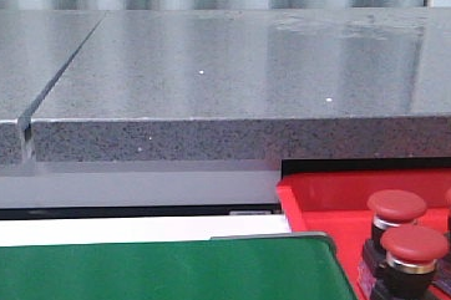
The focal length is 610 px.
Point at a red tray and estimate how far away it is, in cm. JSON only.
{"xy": [324, 202], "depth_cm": 55.9}
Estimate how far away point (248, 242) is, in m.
0.379
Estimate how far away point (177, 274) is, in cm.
34.7
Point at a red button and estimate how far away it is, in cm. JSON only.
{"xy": [410, 243], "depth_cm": 36.0}
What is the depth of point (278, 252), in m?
0.369
